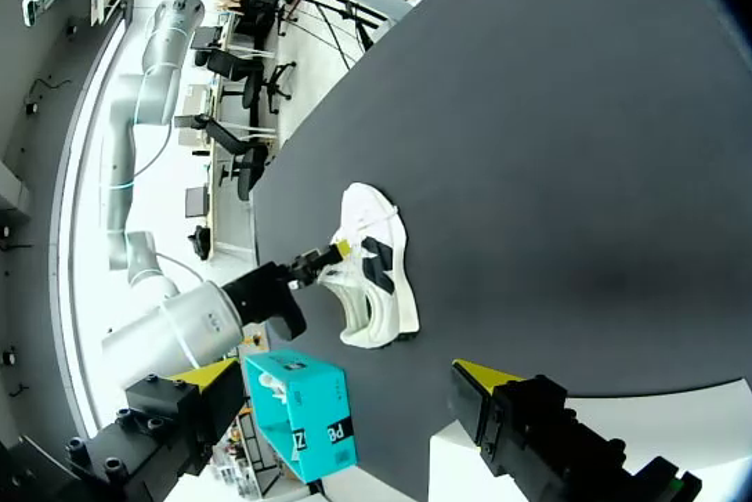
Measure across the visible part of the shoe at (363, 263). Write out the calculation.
Real size ≈ 28.2 cm
Edges: (352, 185), (375, 348)
Size in pixels = √((375 - 352)² + (348 - 185)²) = 165 px
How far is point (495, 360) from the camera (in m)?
0.34
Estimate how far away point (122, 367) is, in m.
0.24
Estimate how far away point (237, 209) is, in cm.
343.2
